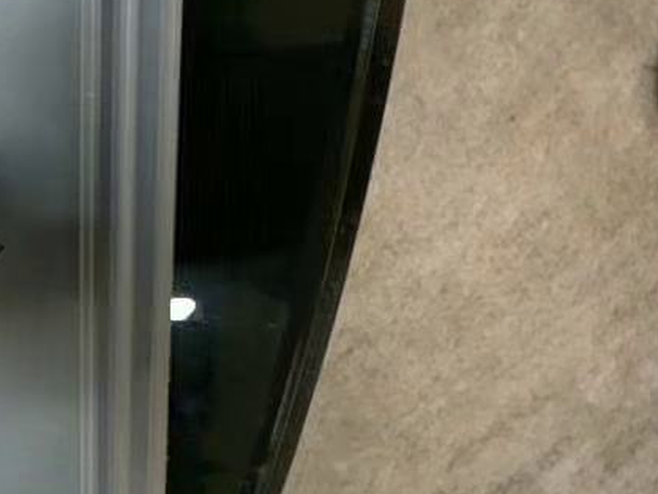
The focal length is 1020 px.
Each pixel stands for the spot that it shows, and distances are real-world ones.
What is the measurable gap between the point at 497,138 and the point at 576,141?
0.047 m

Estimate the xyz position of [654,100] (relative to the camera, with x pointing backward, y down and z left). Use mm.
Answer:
(-590, -83, -183)

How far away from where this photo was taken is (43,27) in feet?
0.382

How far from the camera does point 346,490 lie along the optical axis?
0.643 meters

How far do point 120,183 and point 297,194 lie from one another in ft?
0.091

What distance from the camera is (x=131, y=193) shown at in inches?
4.73

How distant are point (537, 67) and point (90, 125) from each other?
0.480 m

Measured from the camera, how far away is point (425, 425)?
2.096 ft

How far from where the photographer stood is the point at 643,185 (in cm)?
60.8

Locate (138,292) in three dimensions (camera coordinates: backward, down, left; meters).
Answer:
(-0.124, 0.006, 0.024)

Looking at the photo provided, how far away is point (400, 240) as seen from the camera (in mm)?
592

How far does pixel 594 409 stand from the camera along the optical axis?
0.658m

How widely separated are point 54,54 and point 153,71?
12mm

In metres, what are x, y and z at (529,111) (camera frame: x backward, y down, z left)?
(-0.578, -0.076, -0.111)

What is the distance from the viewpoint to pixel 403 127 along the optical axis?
57.1 centimetres

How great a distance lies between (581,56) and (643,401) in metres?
0.232

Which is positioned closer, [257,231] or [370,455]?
[257,231]

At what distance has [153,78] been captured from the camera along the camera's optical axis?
0.384 feet

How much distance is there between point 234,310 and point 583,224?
0.495 meters
